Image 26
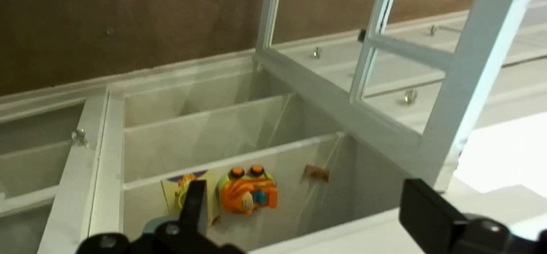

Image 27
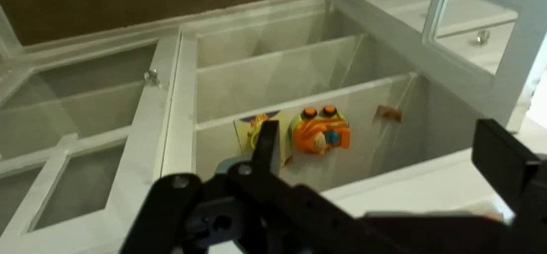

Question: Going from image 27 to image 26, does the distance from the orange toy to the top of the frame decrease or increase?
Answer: Increase.

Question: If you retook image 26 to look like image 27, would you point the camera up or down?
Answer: Down.

